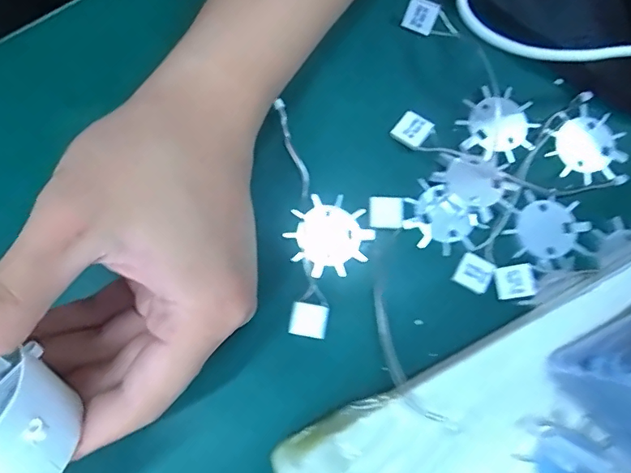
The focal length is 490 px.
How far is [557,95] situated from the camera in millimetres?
264

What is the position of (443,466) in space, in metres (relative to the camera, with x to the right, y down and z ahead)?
(0.053, 0.096, 0.207)

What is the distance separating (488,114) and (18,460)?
0.247 metres

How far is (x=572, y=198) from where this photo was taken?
0.250 metres

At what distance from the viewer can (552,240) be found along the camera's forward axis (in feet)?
0.807

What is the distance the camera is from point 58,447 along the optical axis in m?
0.163

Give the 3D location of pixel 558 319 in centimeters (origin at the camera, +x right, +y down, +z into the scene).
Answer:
(10.7, 3.7, 21.9)

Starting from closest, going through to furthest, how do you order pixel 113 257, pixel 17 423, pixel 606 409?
1. pixel 17 423
2. pixel 113 257
3. pixel 606 409

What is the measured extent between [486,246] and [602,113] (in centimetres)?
9.6

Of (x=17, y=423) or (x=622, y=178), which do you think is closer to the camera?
(x=17, y=423)

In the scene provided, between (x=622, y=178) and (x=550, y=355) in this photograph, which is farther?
(x=622, y=178)

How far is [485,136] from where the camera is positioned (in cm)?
25.4

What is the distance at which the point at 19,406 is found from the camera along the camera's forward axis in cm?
15.1

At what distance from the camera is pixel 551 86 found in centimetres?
26.5

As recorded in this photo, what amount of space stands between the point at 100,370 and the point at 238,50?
5.47 inches

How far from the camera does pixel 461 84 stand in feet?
0.861

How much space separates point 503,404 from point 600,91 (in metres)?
0.169

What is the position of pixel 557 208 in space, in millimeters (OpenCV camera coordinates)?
(121, -14, 249)

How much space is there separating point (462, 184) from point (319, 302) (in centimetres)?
9.1

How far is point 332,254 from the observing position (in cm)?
24.1

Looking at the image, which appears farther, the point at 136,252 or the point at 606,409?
the point at 606,409

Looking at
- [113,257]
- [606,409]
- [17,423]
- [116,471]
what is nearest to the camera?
[17,423]
